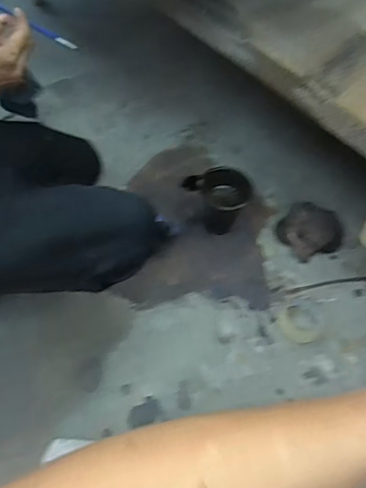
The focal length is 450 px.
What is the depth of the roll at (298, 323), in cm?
91.6
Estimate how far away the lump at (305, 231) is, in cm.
102.9
